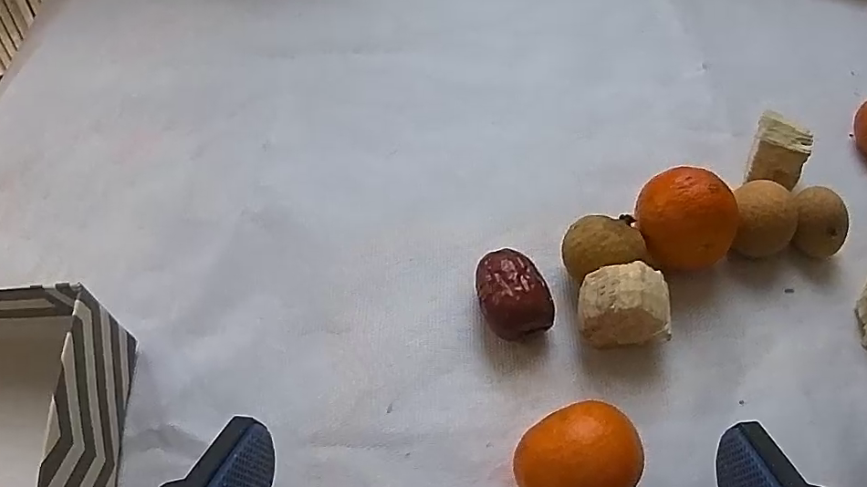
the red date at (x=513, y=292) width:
0.8 in
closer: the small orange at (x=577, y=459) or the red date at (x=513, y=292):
The small orange
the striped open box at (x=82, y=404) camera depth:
4.8 in
